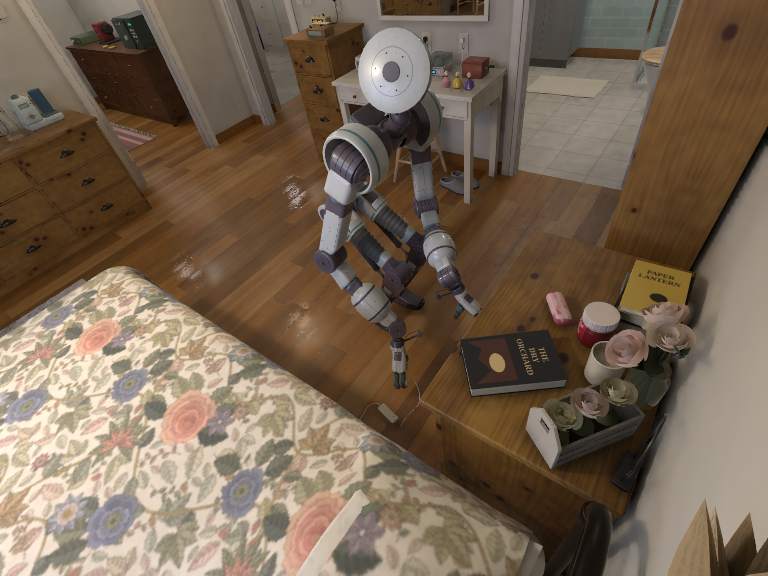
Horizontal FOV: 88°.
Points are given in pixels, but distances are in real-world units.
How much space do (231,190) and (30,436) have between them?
2718 millimetres

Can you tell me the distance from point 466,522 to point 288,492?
0.431m

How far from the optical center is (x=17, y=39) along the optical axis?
2.883m

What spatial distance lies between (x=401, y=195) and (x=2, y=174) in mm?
2752

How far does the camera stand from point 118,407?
1.294 metres

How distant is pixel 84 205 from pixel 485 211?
3.093 metres

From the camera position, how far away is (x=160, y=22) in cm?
354.4

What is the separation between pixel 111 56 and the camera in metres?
4.733

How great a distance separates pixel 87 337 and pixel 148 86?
4338 millimetres

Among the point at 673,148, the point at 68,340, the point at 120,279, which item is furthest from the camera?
the point at 120,279

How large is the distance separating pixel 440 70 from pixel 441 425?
2.421 meters

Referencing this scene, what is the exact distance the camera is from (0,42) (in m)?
2.821

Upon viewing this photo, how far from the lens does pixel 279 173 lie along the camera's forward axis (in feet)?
12.171

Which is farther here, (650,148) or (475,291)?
(475,291)

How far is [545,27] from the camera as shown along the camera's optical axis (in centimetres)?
432.0

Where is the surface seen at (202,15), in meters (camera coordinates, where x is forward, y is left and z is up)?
(3.812, 1.727, 2.593)

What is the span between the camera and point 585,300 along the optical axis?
117.6cm

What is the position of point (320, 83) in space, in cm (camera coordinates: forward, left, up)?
(312.5, 49.5, 159.5)

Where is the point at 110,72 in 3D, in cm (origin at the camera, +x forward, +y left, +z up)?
(501.8, 342.6, 270.0)

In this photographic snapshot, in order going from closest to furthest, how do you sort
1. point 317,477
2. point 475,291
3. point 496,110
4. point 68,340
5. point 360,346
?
point 317,477 < point 68,340 < point 360,346 < point 475,291 < point 496,110

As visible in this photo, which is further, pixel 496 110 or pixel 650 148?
pixel 496 110

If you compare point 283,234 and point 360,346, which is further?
point 283,234

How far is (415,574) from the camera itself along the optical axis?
73.8 cm
